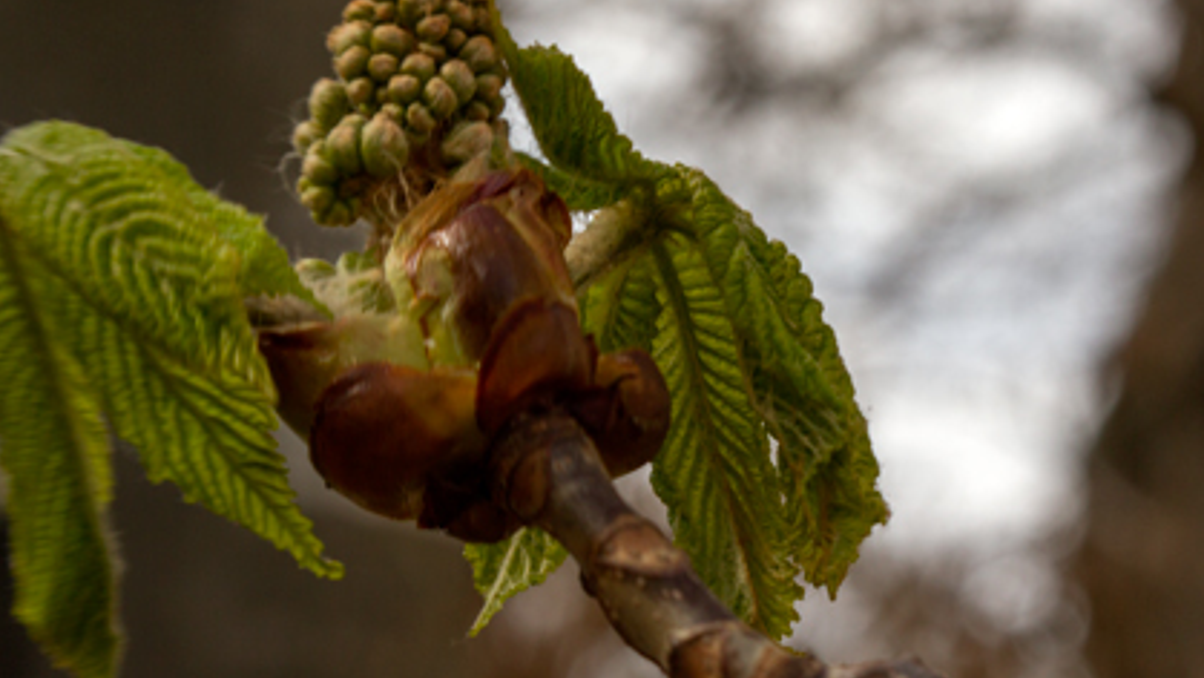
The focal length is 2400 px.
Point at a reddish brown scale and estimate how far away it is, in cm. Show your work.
Position in the image: (395, 435)
Opposite edges: (314, 463), (472, 406)
Size in pixels = √((472 − 314)² + (463 − 406)²) = 168 px
Real size ≈ 1.4 cm
Depth = focal length × real size ÷ size in pixels = 2400 × 1.4 ÷ 168 = 20.0 cm
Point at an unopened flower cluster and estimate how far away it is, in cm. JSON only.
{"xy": [403, 81], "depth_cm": 21.6}
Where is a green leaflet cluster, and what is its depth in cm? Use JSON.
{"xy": [53, 383], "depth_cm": 22.5}
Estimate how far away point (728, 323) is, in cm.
22.4
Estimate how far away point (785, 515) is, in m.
0.224
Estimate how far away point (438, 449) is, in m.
0.204
